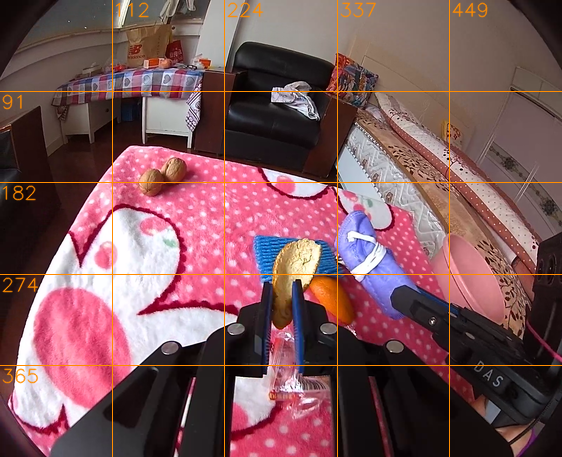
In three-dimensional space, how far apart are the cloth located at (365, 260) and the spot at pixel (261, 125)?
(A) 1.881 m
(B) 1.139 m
B
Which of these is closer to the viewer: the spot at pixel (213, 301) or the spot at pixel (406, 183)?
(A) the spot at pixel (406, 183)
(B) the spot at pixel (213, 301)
B
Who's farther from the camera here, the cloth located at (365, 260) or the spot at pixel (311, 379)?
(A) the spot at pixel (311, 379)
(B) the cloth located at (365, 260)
B
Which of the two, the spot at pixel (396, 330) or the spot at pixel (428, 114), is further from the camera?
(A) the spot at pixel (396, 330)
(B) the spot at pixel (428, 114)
B
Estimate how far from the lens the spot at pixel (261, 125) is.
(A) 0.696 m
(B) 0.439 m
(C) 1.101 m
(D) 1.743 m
C
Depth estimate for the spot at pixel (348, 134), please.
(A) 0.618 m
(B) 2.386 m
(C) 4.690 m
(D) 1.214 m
D
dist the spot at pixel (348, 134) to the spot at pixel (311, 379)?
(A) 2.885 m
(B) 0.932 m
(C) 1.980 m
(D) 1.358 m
D
